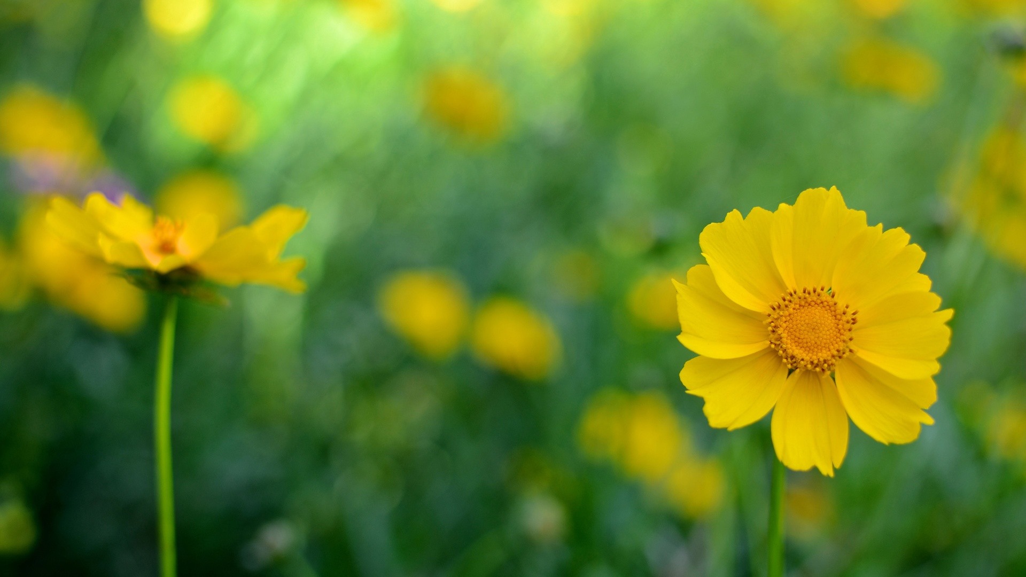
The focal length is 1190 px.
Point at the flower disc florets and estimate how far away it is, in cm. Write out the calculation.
Location: (810, 328)
Edge pixels: (769, 308), (850, 349)
Span in the image = sqrt((850 - 769)^2 + (349 - 308)^2) = 91 px
Physical span: about 1.6 cm
Depth = focal length * physical span / span in the image = 1190 * 1.6 / 91 = 20.9 cm
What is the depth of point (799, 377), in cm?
20.7
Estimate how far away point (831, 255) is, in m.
0.20
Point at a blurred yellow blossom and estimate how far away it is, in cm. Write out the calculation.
Location: (184, 242)
Edge pixels: (46, 220), (305, 261)
Span in the image = sqrt((305 - 46)^2 + (261 - 220)^2) = 262 px
Physical span: about 4.9 cm
Depth = focal length * physical span / span in the image = 1190 * 4.9 / 262 = 22.3 cm
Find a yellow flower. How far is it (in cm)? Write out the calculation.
Location: (813, 327)
Edge pixels: (700, 243), (932, 420)
Span in the image = sqrt((932 - 700)^2 + (420 - 243)^2) = 292 px
Physical span: about 4.9 cm
Depth = focal length * physical span / span in the image = 1190 * 4.9 / 292 = 20.0 cm
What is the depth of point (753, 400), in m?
0.20
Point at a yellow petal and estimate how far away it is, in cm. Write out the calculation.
Location: (809, 424)
Edge pixels: (805, 371), (821, 472)
Span in the image = sqrt((821 - 805)^2 + (472 - 371)^2) = 102 px
Physical span: about 1.7 cm
Depth = focal length * physical span / span in the image = 1190 * 1.7 / 102 = 19.8 cm
